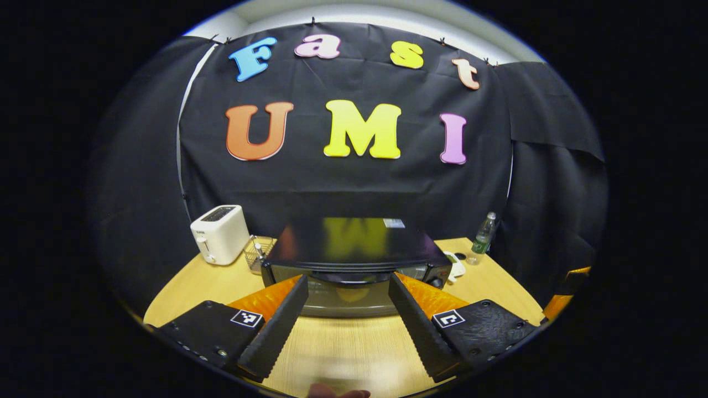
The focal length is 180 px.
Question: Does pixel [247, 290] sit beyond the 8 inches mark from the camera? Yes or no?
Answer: Yes

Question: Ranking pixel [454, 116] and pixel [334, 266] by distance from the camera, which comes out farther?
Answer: Pixel [454, 116]

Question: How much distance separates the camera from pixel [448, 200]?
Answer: 29.3 inches

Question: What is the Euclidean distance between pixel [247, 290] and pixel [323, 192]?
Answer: 19.2 inches

